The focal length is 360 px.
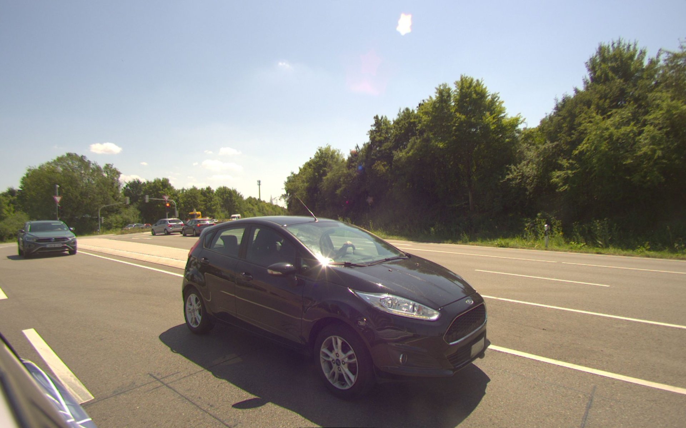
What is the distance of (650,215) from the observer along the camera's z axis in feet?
57.6

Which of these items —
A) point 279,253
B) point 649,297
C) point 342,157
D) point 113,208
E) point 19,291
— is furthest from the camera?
point 113,208

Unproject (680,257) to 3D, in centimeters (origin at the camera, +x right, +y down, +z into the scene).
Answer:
(1188, 152, 1238)

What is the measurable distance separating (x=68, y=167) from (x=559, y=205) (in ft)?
267

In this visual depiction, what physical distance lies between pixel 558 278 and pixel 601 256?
7247 millimetres

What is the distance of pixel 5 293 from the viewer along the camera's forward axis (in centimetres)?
748

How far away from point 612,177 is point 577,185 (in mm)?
1702

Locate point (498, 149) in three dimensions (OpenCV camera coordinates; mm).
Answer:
(11351, -4337, 25110)

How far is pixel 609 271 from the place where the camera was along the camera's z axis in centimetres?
975

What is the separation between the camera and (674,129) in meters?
15.8

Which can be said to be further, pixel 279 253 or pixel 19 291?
pixel 19 291

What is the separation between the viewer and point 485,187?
23960mm

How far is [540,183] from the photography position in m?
21.4

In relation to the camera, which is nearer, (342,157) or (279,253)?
(279,253)

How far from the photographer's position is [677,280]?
26.7 ft

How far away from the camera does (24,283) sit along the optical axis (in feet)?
28.8

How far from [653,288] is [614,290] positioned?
1.17 metres

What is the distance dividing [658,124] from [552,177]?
5.80 meters

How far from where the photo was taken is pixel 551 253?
15.3m

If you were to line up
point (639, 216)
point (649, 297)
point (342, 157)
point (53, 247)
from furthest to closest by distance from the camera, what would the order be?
point (342, 157) → point (639, 216) → point (53, 247) → point (649, 297)

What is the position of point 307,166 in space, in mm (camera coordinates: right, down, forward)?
(-4950, -7457, 59255)

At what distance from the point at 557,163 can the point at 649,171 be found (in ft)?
16.0

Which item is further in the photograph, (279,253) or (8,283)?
(8,283)
